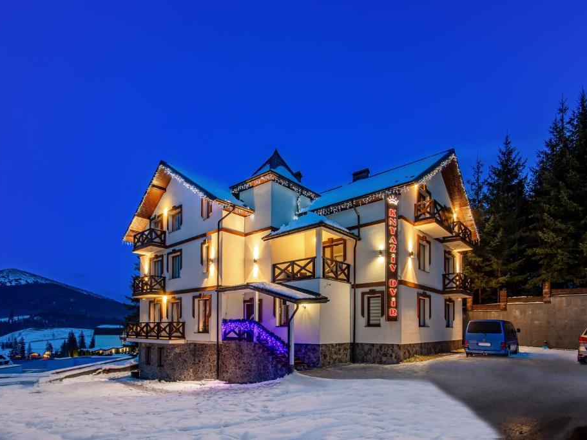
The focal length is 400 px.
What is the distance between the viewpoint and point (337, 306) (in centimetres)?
1871

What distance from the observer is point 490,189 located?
33201mm

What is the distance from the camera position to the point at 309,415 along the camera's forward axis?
28.3 ft

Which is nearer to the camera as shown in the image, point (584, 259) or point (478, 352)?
point (478, 352)

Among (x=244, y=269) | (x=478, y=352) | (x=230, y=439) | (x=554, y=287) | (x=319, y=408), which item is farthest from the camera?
(x=554, y=287)

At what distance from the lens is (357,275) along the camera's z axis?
19694mm

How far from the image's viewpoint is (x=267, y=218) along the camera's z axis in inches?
854

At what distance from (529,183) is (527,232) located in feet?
19.0

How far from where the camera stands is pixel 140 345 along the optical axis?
2691 cm

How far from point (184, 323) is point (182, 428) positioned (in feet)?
51.3

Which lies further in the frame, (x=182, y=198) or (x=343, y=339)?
(x=182, y=198)

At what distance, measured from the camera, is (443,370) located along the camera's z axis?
47.3 ft

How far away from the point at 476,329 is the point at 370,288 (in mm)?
4942

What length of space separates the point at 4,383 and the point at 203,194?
50.9ft

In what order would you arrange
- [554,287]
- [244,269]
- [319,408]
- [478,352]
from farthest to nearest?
[554,287]
[244,269]
[478,352]
[319,408]

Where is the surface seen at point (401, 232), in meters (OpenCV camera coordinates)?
(5.16, 0.62, 19.14)

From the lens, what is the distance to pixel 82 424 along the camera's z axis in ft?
30.1

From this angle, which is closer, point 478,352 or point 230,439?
point 230,439

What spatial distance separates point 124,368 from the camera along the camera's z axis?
29150mm

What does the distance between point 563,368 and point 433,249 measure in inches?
364

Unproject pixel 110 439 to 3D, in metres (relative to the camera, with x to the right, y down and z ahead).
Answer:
(-3.41, 4.09, 7.54)

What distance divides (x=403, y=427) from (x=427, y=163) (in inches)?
630

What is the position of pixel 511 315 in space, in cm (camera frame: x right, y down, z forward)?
(1319, 581, 2399)
